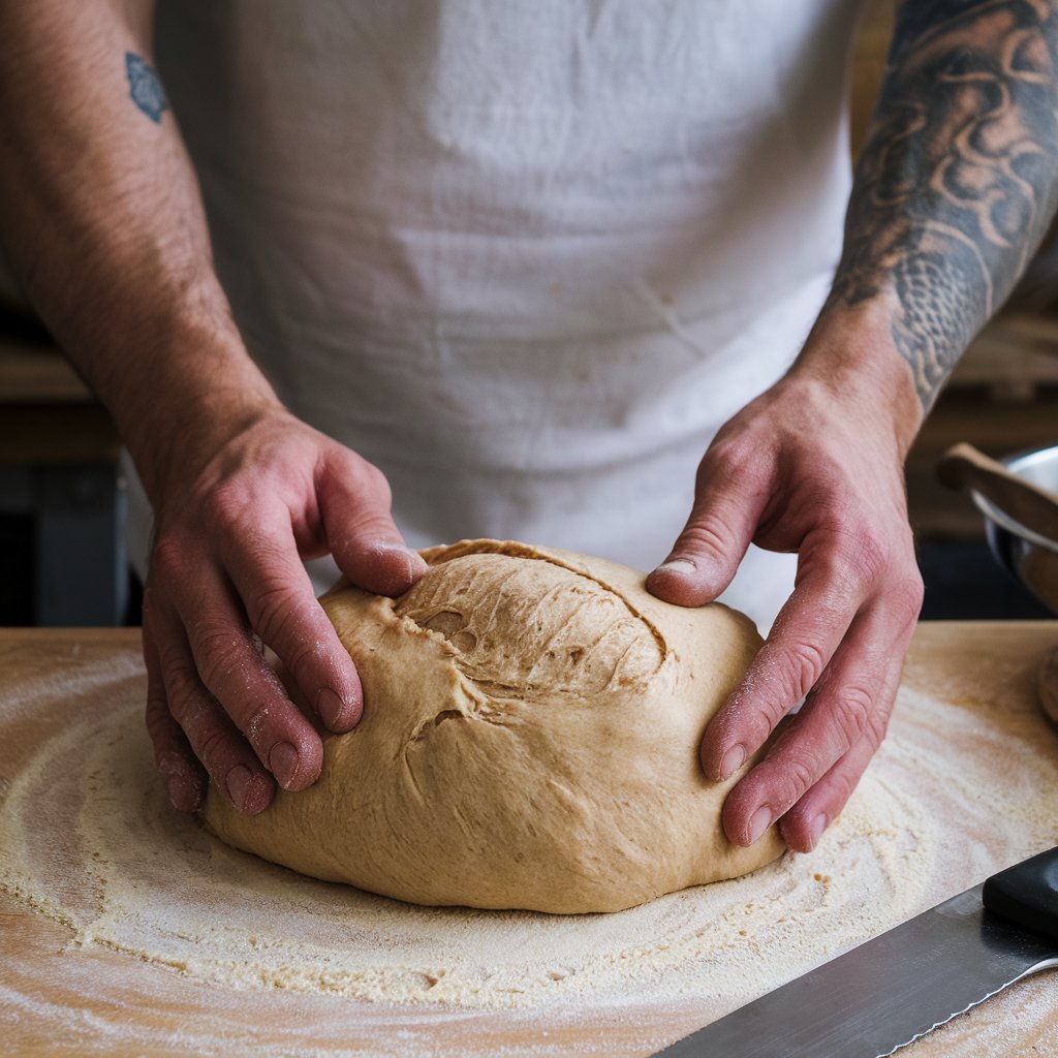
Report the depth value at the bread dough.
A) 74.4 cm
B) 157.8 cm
A

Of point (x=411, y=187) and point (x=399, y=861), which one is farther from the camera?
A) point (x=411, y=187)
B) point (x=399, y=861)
A

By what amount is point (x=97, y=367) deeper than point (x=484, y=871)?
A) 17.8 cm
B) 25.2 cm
A

